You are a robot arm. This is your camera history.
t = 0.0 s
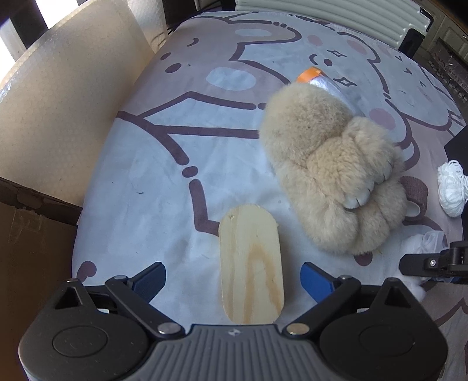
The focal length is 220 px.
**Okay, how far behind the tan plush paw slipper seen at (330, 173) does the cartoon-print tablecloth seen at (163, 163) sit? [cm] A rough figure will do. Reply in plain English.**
The range offset of the cartoon-print tablecloth seen at (163, 163) beyond the tan plush paw slipper seen at (330, 173) is 7 cm.

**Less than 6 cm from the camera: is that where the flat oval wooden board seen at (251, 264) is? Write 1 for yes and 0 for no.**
0

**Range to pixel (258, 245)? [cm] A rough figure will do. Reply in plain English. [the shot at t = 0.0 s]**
Pixel (258, 245) appears at a camera distance of 14 cm.

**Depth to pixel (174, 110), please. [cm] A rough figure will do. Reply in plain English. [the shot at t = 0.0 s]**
The image puts pixel (174, 110) at a depth of 23 cm.

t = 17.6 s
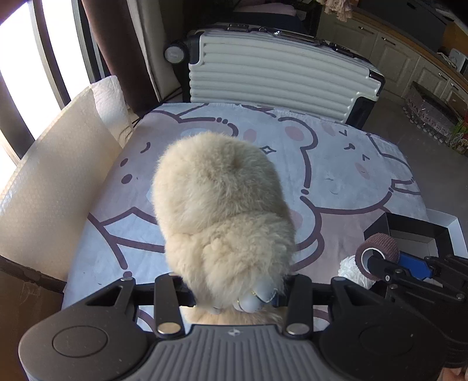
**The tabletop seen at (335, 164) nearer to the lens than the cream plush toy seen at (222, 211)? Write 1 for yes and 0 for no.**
0

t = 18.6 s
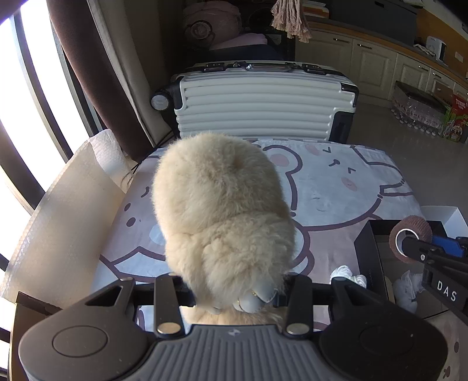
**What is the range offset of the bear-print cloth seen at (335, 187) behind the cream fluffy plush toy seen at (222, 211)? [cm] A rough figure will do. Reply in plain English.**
Relative to the cream fluffy plush toy seen at (222, 211), the bear-print cloth seen at (335, 187) is further back by 35 cm.

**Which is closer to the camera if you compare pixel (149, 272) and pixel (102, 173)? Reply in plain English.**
Pixel (149, 272) and pixel (102, 173) differ in depth, and the closer of them is pixel (149, 272).

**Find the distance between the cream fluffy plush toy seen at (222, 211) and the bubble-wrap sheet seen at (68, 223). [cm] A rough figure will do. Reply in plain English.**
The distance from the cream fluffy plush toy seen at (222, 211) to the bubble-wrap sheet seen at (68, 223) is 41 cm.

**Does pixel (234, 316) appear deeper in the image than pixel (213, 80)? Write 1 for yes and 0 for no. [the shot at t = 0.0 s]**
0

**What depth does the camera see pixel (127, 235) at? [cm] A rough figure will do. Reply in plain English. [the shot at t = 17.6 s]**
Pixel (127, 235) has a depth from the camera of 32 cm.

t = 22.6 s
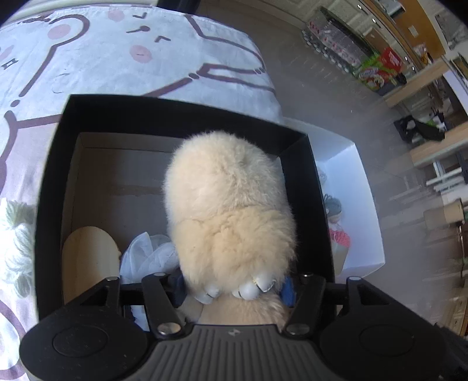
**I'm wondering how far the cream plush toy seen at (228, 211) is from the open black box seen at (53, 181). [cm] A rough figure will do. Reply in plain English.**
Measured point to point, the open black box seen at (53, 181) and the cream plush toy seen at (228, 211) are 11 cm apart.

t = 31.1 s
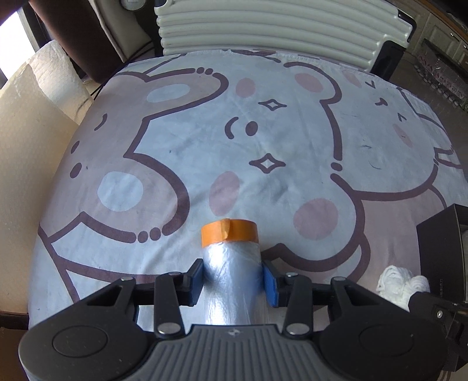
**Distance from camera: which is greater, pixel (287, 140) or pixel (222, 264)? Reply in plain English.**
Depth comparison of pixel (287, 140) and pixel (222, 264): the farther is pixel (287, 140).

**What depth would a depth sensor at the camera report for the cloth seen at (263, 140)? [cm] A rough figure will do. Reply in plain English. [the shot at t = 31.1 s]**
The cloth seen at (263, 140) is at a depth of 24 cm.

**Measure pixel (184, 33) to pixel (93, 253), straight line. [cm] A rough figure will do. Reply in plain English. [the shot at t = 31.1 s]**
The distance of pixel (184, 33) from pixel (93, 253) is about 38 cm.

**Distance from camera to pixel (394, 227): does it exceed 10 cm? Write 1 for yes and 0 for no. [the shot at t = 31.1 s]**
1

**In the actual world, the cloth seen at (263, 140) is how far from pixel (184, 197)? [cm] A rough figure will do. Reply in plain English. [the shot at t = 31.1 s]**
The cloth seen at (263, 140) and pixel (184, 197) are 11 cm apart.

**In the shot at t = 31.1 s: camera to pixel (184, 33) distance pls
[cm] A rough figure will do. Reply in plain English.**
Relative to the camera, pixel (184, 33) sits at a depth of 28 cm.

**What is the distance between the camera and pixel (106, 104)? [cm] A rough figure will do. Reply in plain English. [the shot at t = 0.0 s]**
The image puts pixel (106, 104) at a depth of 23 cm.

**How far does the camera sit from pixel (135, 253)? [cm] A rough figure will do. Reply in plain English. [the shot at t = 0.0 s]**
Relative to the camera, pixel (135, 253) sits at a depth of 18 cm.

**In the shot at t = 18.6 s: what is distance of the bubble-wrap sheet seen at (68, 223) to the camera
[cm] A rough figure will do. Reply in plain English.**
The range from the camera to the bubble-wrap sheet seen at (68, 223) is 35 cm.

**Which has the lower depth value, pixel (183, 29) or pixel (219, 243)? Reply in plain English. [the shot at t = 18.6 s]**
Out of pixel (183, 29) and pixel (219, 243), closest to the camera is pixel (219, 243).

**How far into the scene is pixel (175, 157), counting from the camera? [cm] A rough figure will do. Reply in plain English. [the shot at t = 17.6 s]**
The camera is separated from pixel (175, 157) by 11 cm.

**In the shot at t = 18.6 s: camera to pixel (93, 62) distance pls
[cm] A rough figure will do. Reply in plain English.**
Relative to the camera, pixel (93, 62) sits at a depth of 31 cm.

